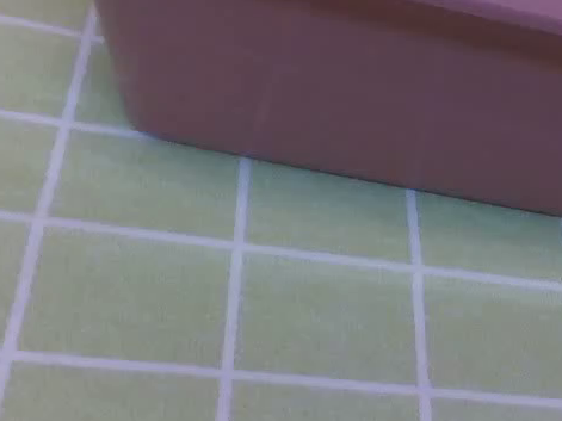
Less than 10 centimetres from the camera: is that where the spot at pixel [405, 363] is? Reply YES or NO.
NO.
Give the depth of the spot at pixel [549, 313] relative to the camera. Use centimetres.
28.3
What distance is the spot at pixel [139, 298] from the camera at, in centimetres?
26.6
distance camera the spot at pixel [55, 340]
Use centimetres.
25.4
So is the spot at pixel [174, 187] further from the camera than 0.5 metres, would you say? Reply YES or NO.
NO.
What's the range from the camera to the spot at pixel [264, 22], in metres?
0.252
